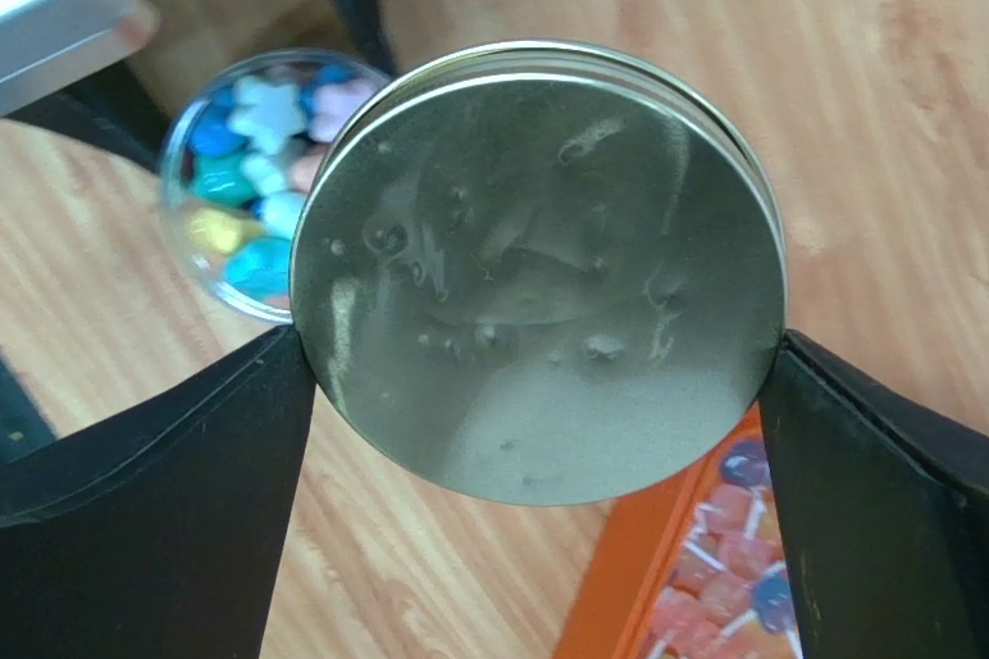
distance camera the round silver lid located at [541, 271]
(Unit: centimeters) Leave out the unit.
13.2
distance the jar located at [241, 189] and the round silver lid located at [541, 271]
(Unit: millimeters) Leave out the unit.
163
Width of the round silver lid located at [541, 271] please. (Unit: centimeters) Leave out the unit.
7.9
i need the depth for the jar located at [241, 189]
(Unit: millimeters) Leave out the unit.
263
